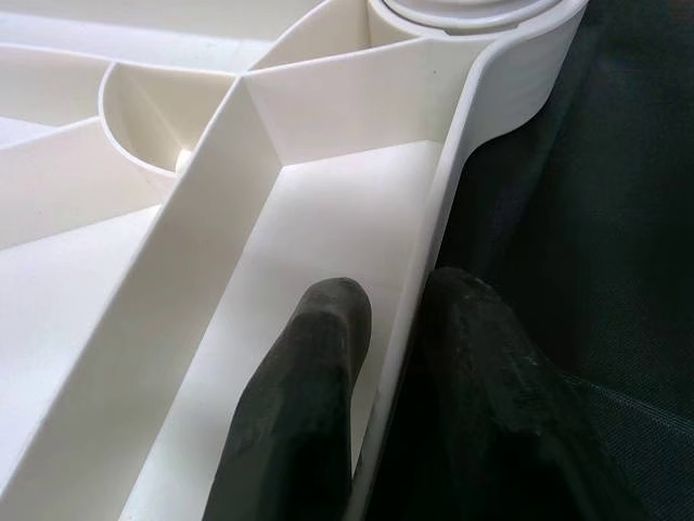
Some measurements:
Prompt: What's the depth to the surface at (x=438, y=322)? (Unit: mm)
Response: 79 millimeters, roughly.

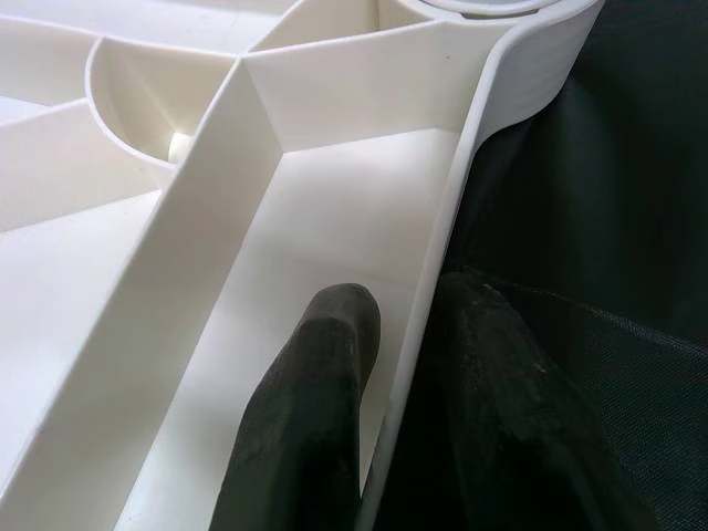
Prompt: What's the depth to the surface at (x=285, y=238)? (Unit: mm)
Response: 131 millimeters, roughly.

